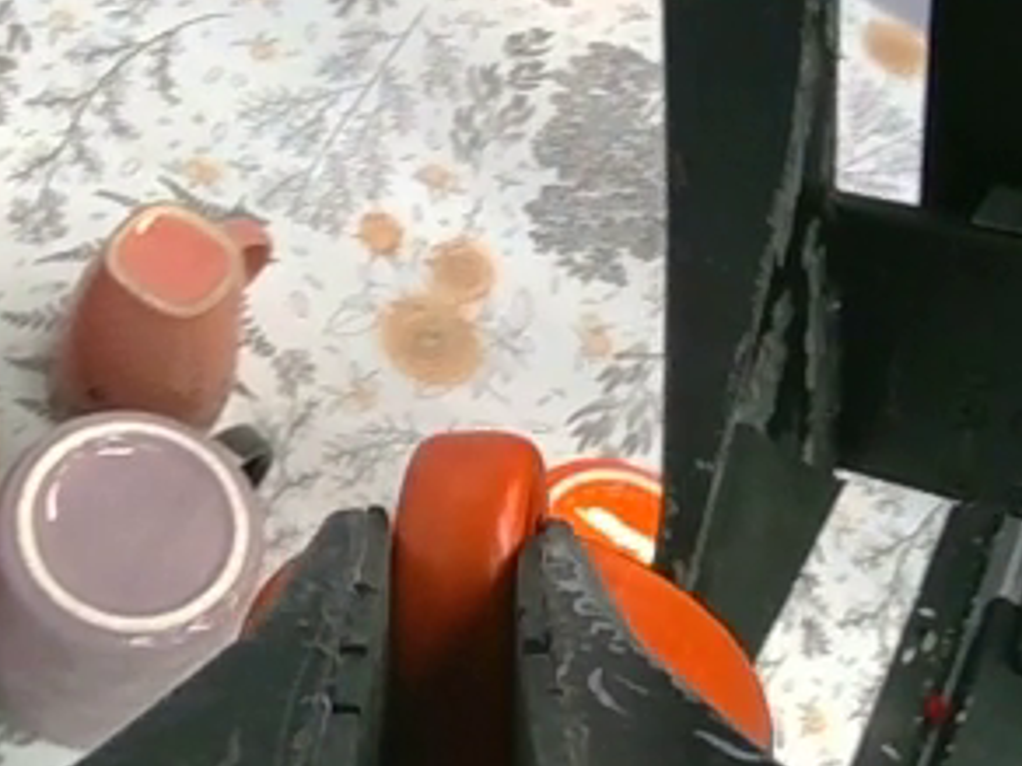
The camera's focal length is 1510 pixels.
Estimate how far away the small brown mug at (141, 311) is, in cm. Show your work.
Actual size ~ 5.7 cm
Endpoints: (77, 292), (238, 340)
Size in pixels = sqrt((238 - 77)**2 + (340 - 292)**2) = 168 px
Distance from the camera = focal length * actual size / size in pixels = 1510 * 5.7 / 168 = 51.2 cm
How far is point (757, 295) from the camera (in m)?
0.187
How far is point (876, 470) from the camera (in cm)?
23.4
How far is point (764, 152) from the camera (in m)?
0.187
